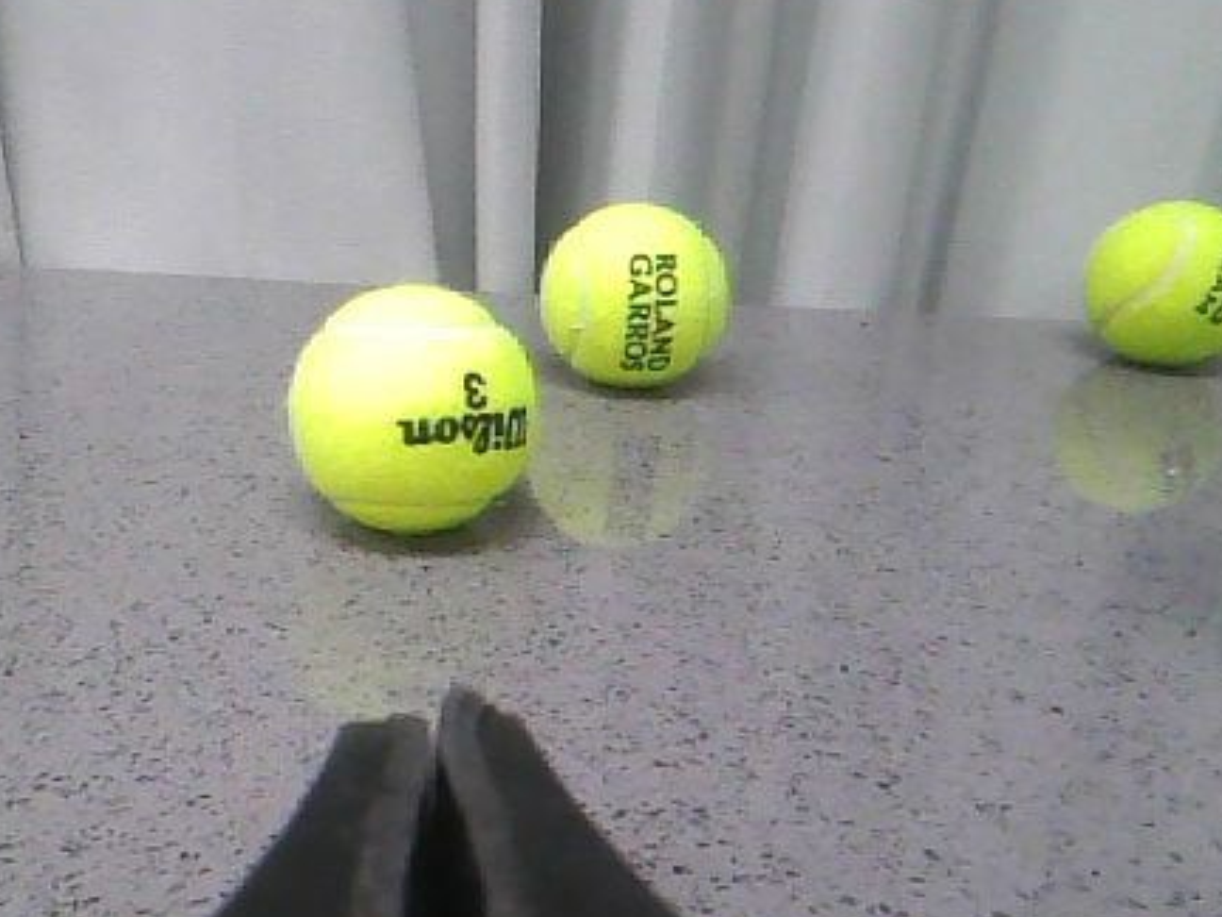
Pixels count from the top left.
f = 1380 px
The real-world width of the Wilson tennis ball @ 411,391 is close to 2.5 inches.
